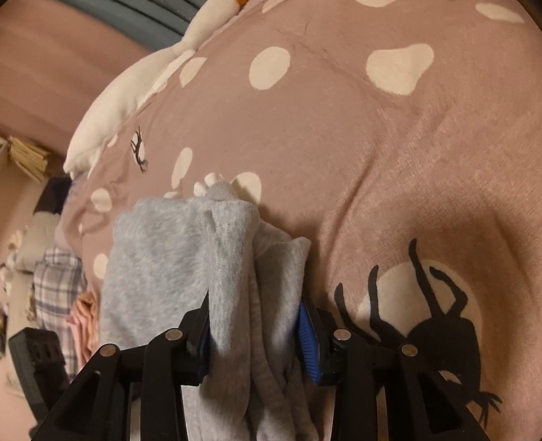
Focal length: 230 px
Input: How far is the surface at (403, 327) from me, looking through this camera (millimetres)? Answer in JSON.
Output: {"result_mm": 82}
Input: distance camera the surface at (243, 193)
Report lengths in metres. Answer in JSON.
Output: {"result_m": 0.190}
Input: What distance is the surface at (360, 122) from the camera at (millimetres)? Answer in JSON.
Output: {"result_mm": 141}
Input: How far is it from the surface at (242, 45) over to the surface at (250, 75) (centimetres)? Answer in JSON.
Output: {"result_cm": 7.0}
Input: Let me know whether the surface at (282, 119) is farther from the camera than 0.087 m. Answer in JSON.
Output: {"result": true}
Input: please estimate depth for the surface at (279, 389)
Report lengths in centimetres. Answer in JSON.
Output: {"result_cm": 8.6}
